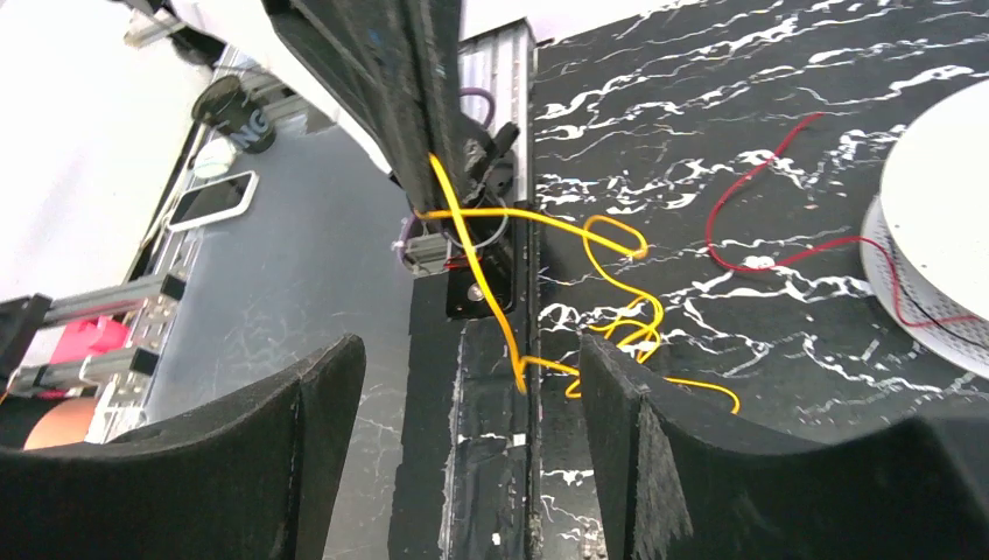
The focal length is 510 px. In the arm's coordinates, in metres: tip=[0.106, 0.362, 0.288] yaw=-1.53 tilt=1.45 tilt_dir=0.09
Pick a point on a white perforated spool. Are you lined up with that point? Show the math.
White perforated spool: pixel (946, 337)
Where the gripper would land if lowered vertically: (626, 497)
Error right in the image ~ 0.221 m
Error up in the image ~ 0.078 m
Image right, in the arm's axes = (cos(yaw), sin(yaw)) = (cos(-1.53), sin(-1.53)) = (0.041, -0.999)
Image up, in the arm's axes = (-sin(yaw), cos(yaw)) = (0.999, 0.041)
Move = error right * image right + error up * image up = 0.221 * (0.041, -0.999) + 0.078 * (0.999, 0.041) = (0.087, -0.218) m
Target = tip + move = (0.106, 0.362) + (0.087, -0.218) = (0.193, 0.144) m
Length of the move = sqrt(0.087**2 + (-0.218)**2) = 0.235 m
Lined up (within 0.02 m)? 0.235 >= 0.02, so no
